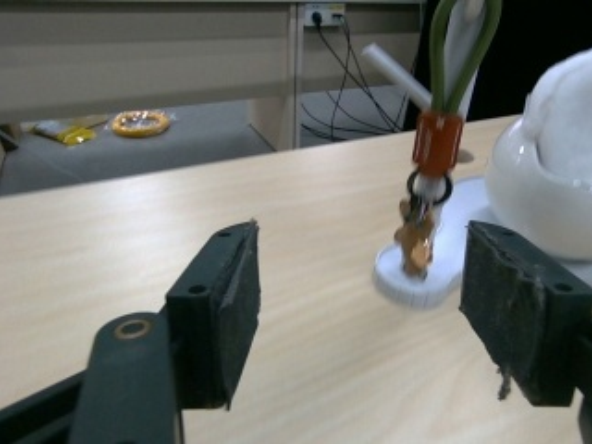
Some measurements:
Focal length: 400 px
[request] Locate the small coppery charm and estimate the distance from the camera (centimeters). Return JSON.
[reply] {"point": [415, 243], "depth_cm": 26}
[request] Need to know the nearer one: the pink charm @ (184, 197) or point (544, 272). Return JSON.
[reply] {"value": null}
